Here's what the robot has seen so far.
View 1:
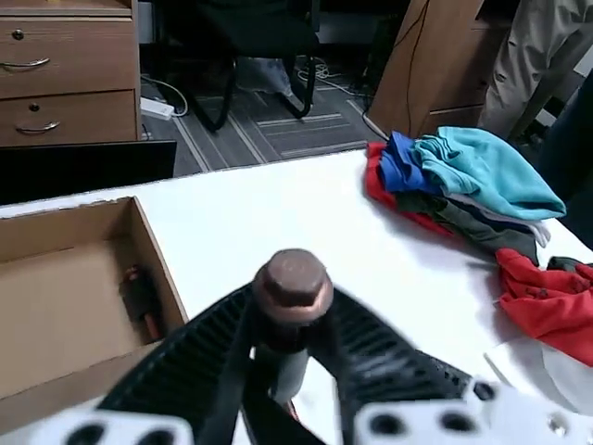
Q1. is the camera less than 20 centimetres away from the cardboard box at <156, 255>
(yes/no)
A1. No

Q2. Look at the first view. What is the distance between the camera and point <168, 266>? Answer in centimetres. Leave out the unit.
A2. 37.1

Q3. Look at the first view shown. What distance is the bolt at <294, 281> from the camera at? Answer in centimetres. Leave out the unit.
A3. 10.9

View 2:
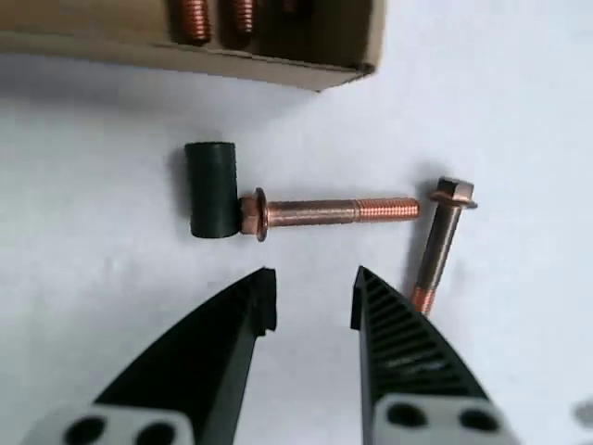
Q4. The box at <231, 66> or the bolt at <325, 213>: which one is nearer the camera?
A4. box

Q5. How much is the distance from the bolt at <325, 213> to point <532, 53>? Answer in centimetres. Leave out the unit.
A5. 10.6

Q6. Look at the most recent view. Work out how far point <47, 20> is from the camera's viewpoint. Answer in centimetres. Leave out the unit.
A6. 14.2

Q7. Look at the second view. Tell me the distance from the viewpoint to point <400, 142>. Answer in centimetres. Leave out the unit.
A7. 17.3

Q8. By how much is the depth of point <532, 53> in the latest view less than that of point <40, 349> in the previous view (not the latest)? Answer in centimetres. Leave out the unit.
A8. 13.0

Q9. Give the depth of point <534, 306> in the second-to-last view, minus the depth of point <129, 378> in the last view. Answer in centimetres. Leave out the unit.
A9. 30.3

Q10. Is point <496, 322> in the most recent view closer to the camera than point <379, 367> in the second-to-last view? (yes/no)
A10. No

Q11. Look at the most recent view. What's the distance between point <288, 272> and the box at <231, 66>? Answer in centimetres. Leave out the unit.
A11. 8.8

